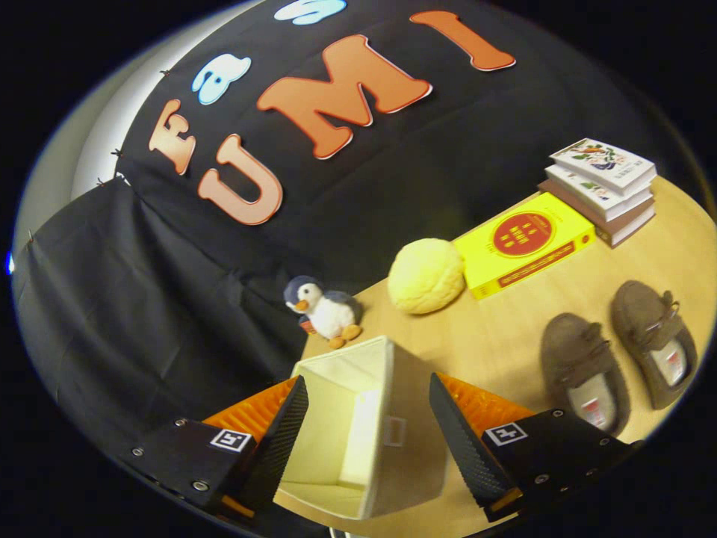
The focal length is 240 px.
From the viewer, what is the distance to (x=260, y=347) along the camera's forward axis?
92.9 cm

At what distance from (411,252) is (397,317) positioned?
0.599 feet

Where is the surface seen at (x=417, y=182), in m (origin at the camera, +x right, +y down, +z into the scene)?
(0.151, -0.257, 0.584)

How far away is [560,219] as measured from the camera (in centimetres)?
33.4

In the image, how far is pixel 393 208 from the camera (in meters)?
0.650

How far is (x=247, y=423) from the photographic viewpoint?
0.265 feet

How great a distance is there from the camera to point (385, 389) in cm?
20.9

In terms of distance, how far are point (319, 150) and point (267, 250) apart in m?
0.470

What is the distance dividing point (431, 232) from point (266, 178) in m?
0.516

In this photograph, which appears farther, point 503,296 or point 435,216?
point 435,216

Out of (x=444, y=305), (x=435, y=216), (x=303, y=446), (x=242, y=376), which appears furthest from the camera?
(x=242, y=376)

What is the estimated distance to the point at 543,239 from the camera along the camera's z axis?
0.343 metres

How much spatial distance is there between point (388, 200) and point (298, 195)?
259 millimetres

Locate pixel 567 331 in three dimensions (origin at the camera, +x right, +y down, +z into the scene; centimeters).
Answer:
(29.0, 9.6, 23.6)

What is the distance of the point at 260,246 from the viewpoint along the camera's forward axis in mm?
856

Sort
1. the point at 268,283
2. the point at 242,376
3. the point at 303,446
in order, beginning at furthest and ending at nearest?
the point at 268,283
the point at 242,376
the point at 303,446

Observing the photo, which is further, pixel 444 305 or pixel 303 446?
pixel 444 305

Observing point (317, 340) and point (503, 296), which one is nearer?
point (503, 296)

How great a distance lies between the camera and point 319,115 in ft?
1.591

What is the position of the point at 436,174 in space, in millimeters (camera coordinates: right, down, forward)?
(195, -277, 557)

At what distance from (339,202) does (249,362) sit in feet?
2.589

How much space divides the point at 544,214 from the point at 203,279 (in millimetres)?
1136

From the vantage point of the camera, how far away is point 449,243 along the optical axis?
0.439m
